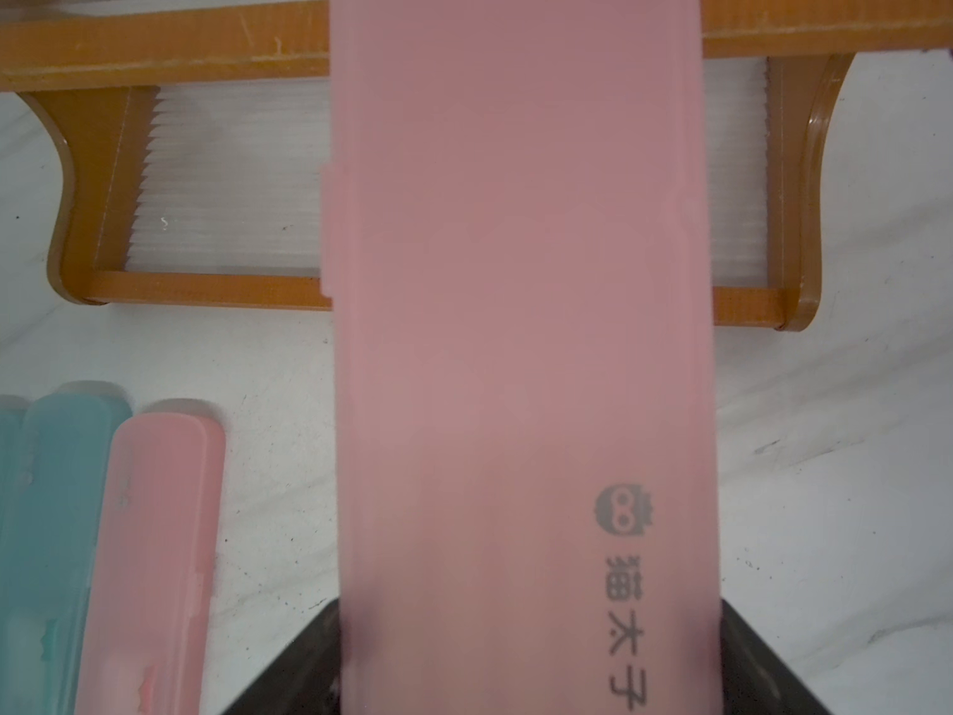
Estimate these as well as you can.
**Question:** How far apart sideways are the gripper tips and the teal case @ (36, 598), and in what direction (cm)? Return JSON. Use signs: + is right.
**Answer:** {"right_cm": -33.0}

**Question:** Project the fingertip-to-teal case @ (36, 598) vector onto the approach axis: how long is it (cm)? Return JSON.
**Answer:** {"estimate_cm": 12.6}

